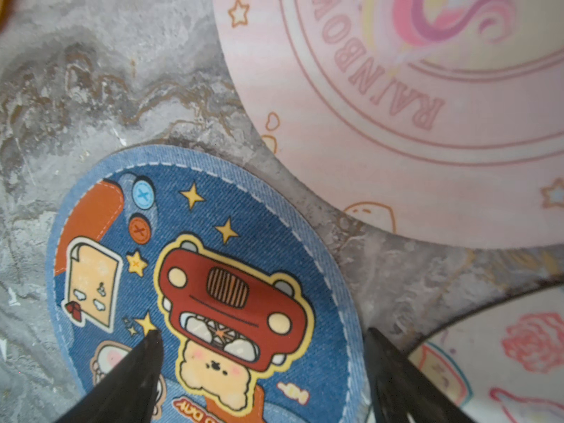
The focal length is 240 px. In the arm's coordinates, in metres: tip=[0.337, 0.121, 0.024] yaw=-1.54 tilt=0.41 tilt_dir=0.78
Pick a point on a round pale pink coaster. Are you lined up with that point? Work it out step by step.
Round pale pink coaster: at (437, 110)
Where the gripper would land: (275, 324)
Offset right in the picture ≈ 0.054 m
Offset up in the picture ≈ 0.082 m
Picture right, in the arm's axes = (cos(yaw), sin(yaw)) = (cos(-1.54), sin(-1.54)) = (0.031, -1.000)
Picture up, in the arm's axes = (-sin(yaw), cos(yaw)) = (1.000, 0.031)
Move = offset right × picture right + offset up × picture up = 0.054 × (0.031, -1.000) + 0.082 × (1.000, 0.031) = (0.084, -0.051) m
Target = tip + move = (0.337, 0.121) + (0.084, -0.051) = (0.421, 0.070) m
Length of the move = √(0.084² + (-0.051)²) = 0.098 m
Lined up (within 0.02 m)? 0.098 ≥ 0.02, so no
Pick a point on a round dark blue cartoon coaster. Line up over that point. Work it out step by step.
Round dark blue cartoon coaster: at (183, 250)
Where the gripper would land: (275, 324)
Offset right in the picture ≈ -0.045 m
Offset up in the picture ≈ 0.028 m
Picture right, in the arm's axes = (cos(yaw), sin(yaw)) = (cos(-1.54), sin(-1.54)) = (0.031, -1.000)
Picture up, in the arm's axes = (-sin(yaw), cos(yaw)) = (1.000, 0.031)
Move = offset right × picture right + offset up × picture up = -0.045 × (0.031, -1.000) + 0.028 × (1.000, 0.031) = (0.027, 0.046) m
Target = tip + move = (0.337, 0.121) + (0.027, 0.046) = (0.364, 0.167) m
Length of the move = √(0.027² + 0.046²) = 0.053 m
Lined up to begin with (within 0.02 m)? 0.053 ≥ 0.02, so no
